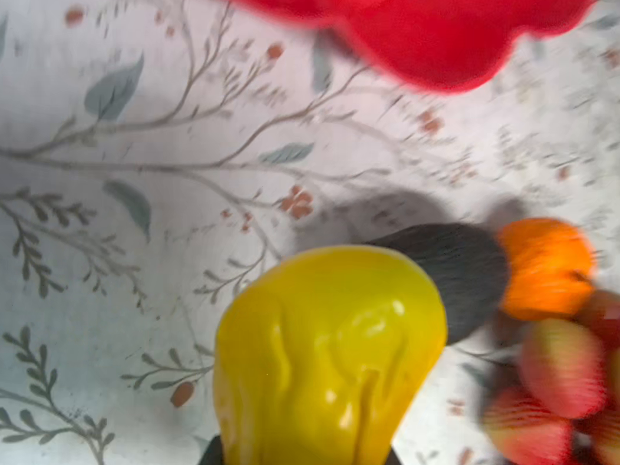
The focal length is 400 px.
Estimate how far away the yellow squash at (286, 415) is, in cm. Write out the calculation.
Real size ≈ 3.6 cm
Endpoints: (216, 415), (404, 415)
Size in the image = 404 - 216 = 188 px
Depth = focal length × real size / size in the image = 400 × 3.6 / 188 = 7.7 cm
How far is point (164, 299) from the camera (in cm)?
16.4
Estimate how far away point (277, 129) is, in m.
0.184
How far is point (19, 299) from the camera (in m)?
0.147
